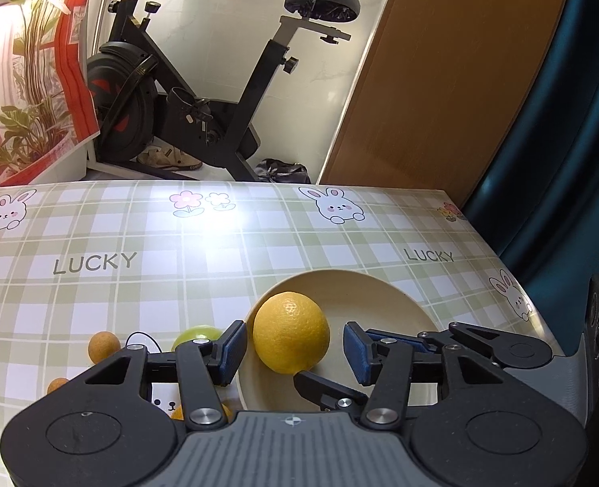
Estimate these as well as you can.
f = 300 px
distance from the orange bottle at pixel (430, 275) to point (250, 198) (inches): not visible
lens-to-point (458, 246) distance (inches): 16
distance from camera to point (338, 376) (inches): 9
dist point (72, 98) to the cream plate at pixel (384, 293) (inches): 42
